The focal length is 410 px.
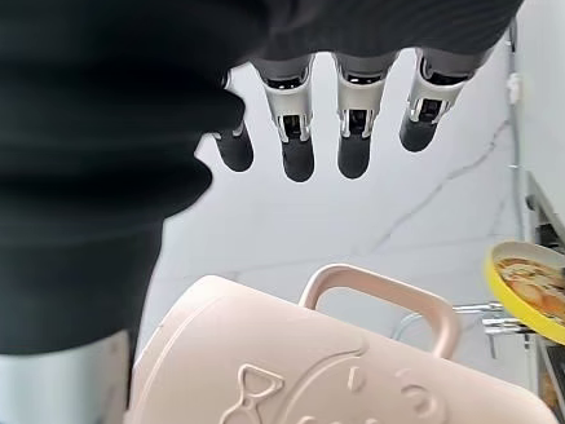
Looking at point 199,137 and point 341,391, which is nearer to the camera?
point 199,137

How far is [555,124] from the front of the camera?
50.6cm

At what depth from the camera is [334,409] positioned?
107mm

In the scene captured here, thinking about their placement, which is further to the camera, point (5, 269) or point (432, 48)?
point (432, 48)

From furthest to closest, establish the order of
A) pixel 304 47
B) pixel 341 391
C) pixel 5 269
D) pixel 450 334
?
pixel 450 334 → pixel 341 391 → pixel 304 47 → pixel 5 269

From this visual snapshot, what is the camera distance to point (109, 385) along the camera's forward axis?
0.068 metres

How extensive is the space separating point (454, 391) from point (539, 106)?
59.2 centimetres

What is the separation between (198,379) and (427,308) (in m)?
0.101

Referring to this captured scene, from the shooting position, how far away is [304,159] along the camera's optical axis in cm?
16.8

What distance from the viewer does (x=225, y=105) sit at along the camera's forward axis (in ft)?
0.210

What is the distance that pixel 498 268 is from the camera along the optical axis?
55.7cm

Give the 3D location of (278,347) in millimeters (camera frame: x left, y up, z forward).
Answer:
(1, -40, 117)

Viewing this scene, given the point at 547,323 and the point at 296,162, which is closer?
the point at 296,162

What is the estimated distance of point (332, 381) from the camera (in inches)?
4.36

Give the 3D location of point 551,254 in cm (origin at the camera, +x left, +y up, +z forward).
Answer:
(-42.6, -6.7, 61.8)

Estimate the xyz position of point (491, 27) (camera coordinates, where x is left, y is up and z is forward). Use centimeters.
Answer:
(-4.4, 3.9, 8.6)

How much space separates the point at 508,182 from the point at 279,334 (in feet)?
2.722

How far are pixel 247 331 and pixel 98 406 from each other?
5.6cm

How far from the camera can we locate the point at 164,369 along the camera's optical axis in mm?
112

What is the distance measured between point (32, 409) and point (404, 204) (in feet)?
2.921

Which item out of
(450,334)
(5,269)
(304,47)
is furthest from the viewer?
(450,334)

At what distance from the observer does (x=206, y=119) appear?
0.061 meters

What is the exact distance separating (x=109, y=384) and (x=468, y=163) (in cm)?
85.4
